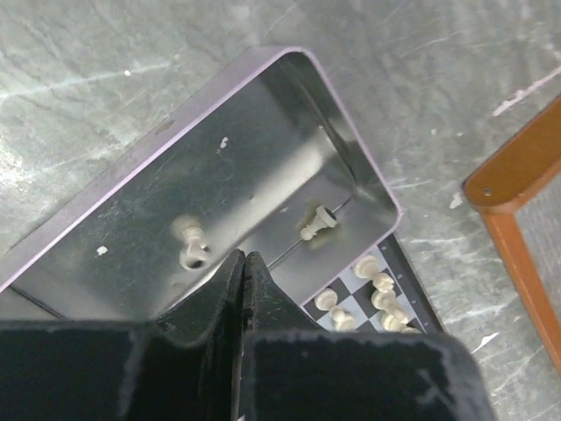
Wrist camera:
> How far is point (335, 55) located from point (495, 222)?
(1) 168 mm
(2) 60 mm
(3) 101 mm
1
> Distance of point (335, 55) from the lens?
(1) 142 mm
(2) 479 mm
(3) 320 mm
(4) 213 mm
4
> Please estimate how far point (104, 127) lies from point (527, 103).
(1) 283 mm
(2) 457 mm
1
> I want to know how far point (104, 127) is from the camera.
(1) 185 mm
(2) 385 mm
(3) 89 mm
1
